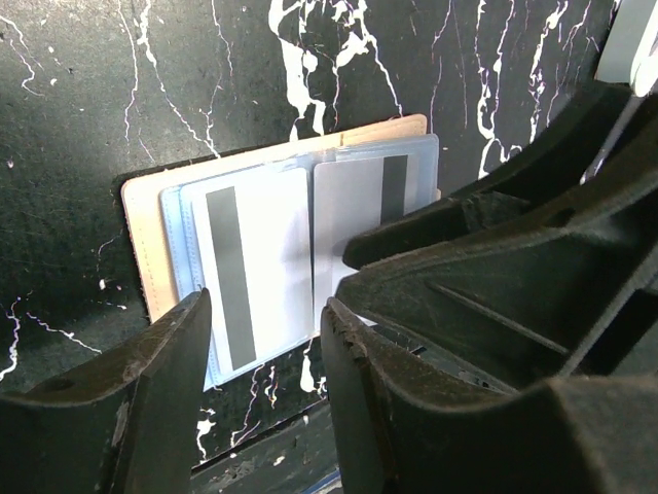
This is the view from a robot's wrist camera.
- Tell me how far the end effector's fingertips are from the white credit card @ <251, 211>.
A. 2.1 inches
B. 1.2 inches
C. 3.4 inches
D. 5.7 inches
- A.
